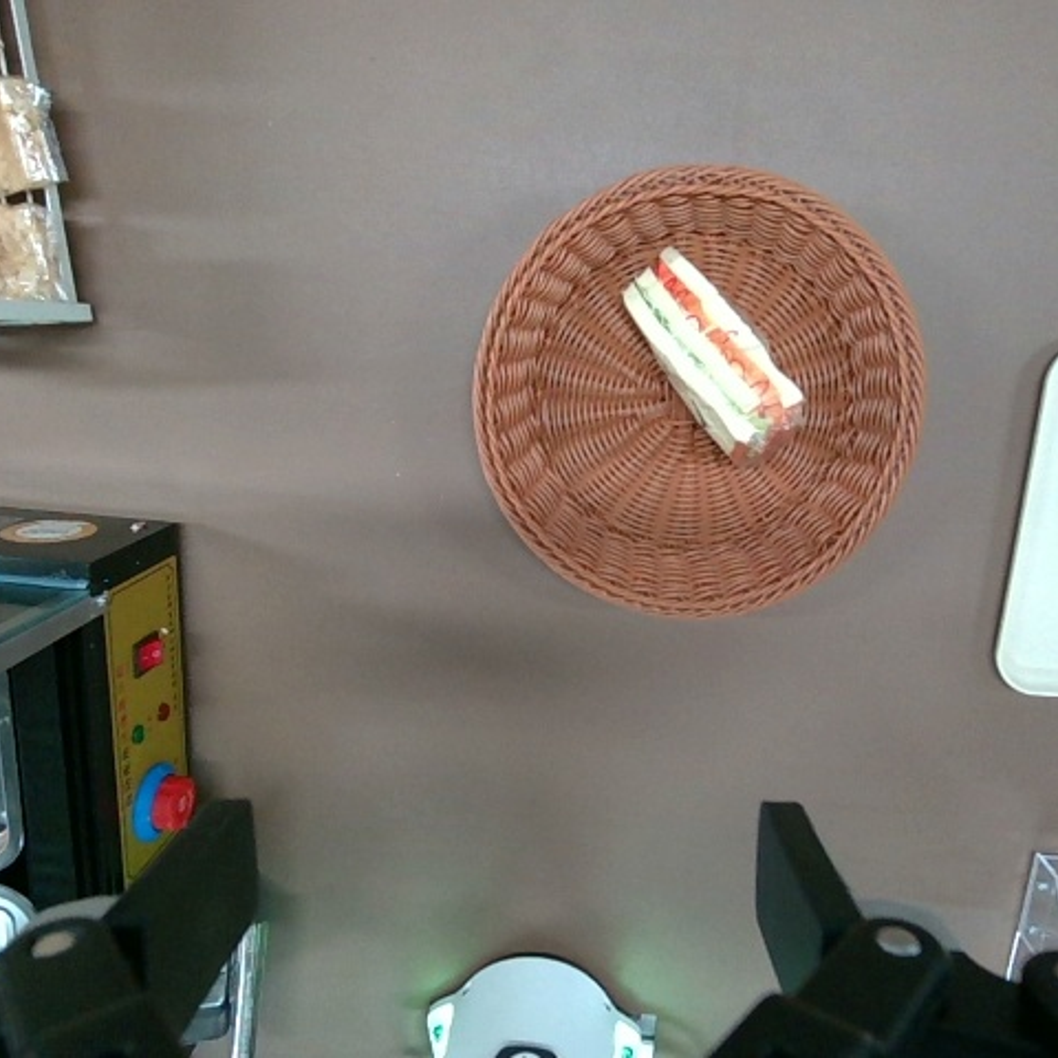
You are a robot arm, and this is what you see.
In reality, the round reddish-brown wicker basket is 29 centimeters wide.
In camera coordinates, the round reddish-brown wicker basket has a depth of 62 centimeters.
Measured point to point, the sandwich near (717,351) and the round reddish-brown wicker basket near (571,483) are 16 centimeters apart.
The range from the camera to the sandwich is 51 centimeters.
